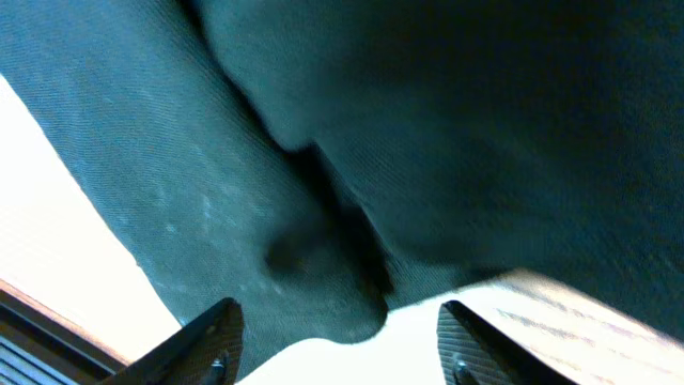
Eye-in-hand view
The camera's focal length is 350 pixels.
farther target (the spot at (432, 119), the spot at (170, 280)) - the spot at (170, 280)
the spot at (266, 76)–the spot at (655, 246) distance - 10.7 centimeters
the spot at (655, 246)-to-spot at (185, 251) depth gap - 4.6 centimeters
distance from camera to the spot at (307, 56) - 8.5 centimeters
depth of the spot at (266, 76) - 9.0 centimeters
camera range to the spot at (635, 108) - 7.6 centimeters
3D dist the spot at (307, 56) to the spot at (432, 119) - 3.5 centimeters
